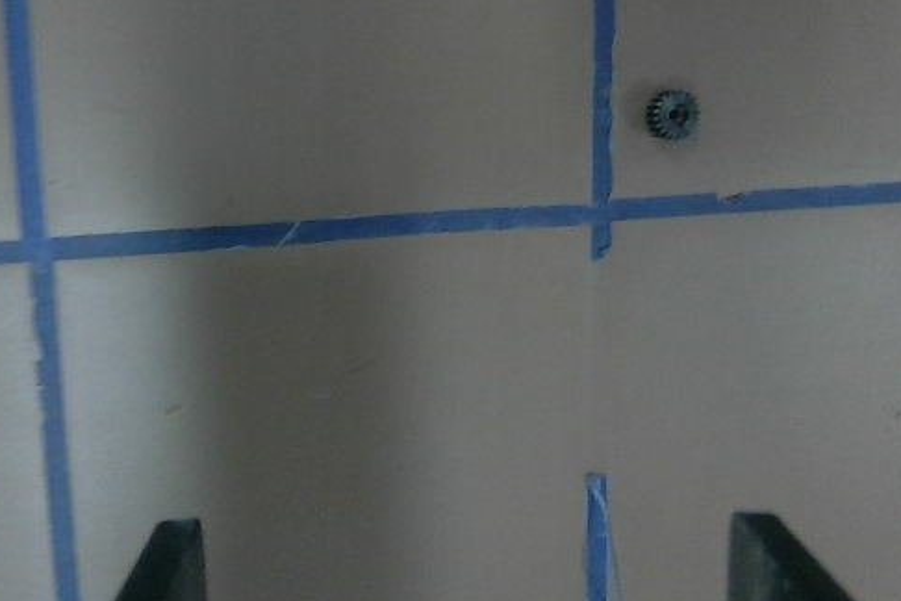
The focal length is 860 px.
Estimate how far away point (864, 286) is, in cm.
40.9
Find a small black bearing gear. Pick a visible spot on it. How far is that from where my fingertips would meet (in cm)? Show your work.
Where the fingertips would meet: at (460, 534), depth: about 16.0 cm
Small black bearing gear: at (672, 112), depth: about 38.1 cm
Ahead = object depth - fingertip depth = 38.1 - 16.0 = 22.1 cm
Right of the fingertips: about 11.1 cm
Down from the fingertips: about -10.8 cm
Total distance = sqrt(ahead^2 + right^2 + down^2) = sqrt(22.1^2 + 11.1^2 + (-10.8)^2) = 27.0 cm
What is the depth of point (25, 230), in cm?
35.5
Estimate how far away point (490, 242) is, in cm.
38.1
